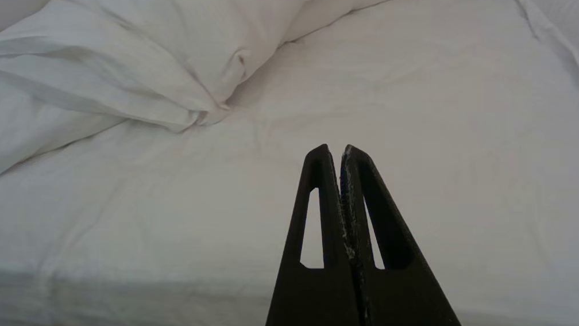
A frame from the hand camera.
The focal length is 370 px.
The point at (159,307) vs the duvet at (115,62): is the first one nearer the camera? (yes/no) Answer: yes
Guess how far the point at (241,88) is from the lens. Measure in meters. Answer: Somewhere near 0.622 m.
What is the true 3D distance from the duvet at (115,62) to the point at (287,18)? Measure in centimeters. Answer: The distance is about 26.9 cm.
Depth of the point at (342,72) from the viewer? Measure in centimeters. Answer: Close to 65.8 cm.
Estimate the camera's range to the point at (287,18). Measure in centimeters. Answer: I'd say 60.5 cm.
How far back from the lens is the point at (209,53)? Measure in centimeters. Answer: 52.4 cm, roughly.
